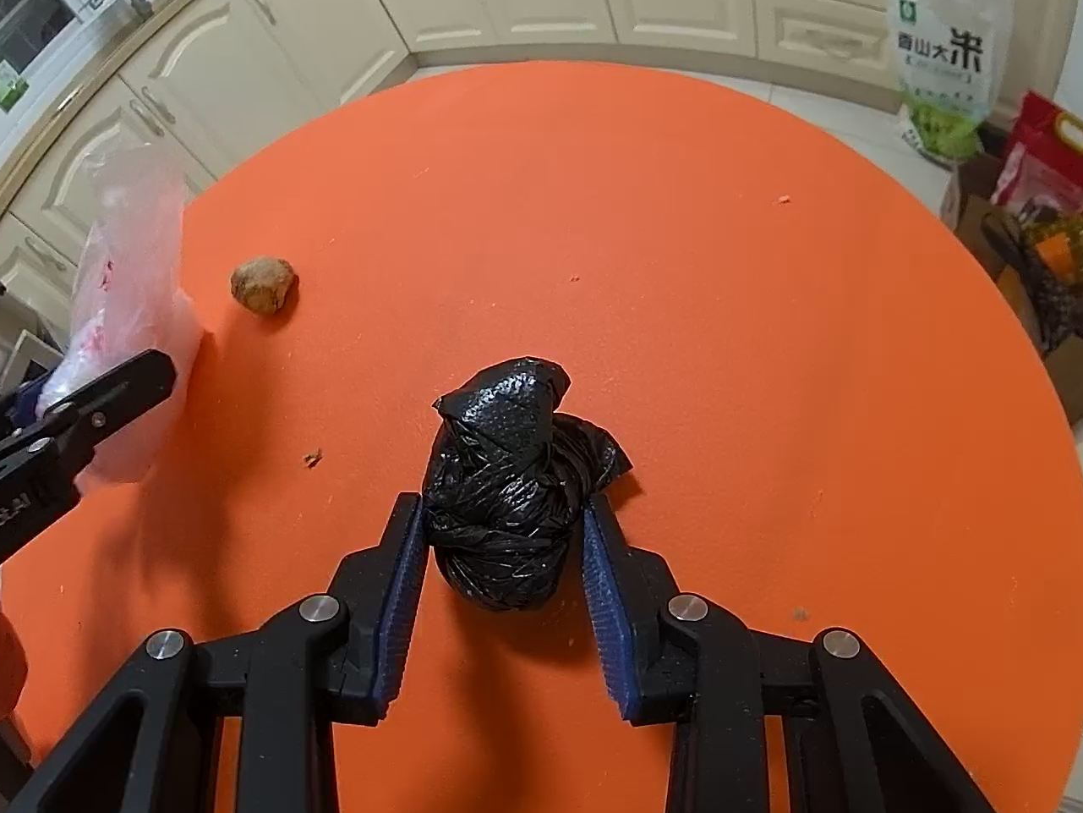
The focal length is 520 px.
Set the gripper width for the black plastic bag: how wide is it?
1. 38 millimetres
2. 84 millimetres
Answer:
1.
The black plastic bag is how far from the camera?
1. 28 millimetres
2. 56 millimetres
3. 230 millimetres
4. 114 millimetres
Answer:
4.
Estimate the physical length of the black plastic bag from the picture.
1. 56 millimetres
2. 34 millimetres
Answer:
1.
